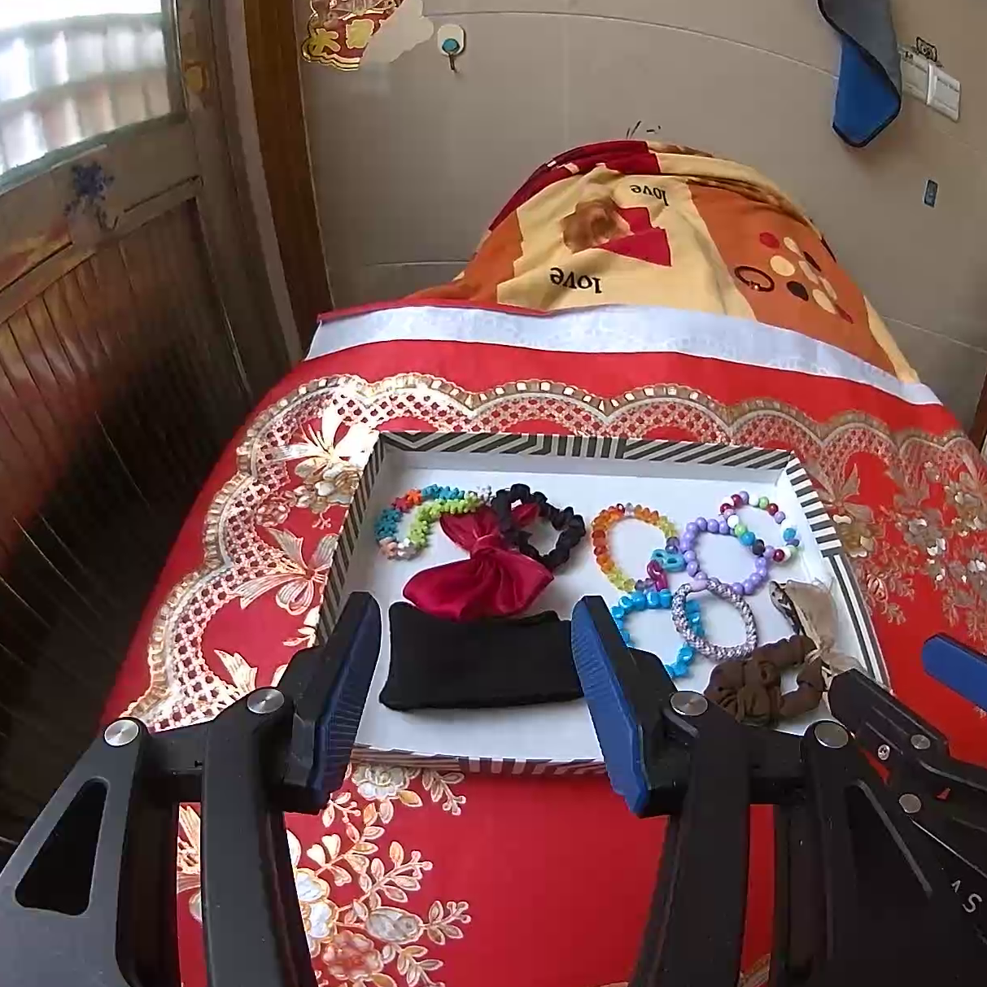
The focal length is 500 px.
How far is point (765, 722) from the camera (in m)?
0.21
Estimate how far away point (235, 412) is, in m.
0.61
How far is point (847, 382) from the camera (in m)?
0.39
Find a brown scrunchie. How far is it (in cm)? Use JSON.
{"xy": [744, 686], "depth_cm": 22.5}
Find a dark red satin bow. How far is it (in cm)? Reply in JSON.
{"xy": [495, 583], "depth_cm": 28.2}
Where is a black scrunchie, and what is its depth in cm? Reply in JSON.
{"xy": [568, 524], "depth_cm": 32.7}
